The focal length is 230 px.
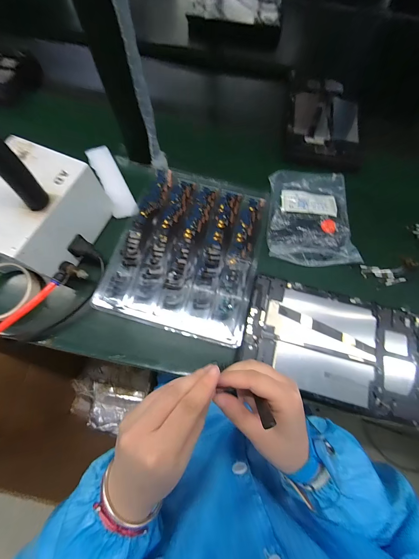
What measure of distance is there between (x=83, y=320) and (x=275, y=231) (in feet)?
1.134

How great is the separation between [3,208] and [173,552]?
406mm

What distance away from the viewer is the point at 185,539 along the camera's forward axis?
0.217 m

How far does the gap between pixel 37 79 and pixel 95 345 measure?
1.993ft

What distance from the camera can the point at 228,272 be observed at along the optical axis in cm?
36.5

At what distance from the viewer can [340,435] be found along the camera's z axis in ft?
0.842

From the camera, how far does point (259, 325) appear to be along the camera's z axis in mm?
322

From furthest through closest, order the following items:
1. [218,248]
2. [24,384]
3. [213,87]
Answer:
1. [213,87]
2. [24,384]
3. [218,248]

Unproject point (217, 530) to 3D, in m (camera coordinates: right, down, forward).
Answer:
(0.008, 0.243, 0.221)

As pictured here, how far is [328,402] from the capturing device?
29.8 cm

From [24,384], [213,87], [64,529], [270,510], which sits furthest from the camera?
[213,87]

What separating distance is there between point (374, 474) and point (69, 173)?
0.498 meters

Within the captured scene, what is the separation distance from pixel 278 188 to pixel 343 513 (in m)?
0.424

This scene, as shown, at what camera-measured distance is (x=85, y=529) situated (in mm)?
196

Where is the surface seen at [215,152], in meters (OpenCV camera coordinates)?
(0.031, -0.624, 1.120)

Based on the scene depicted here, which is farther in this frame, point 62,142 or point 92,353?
point 62,142

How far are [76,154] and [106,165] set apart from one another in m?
0.060

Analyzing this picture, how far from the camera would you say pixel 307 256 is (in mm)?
385

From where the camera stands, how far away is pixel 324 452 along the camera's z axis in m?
0.213

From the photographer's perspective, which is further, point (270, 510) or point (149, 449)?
point (270, 510)

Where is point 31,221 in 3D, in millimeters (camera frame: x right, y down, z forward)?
(-219, -71, 282)

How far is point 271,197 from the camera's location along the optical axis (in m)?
0.410
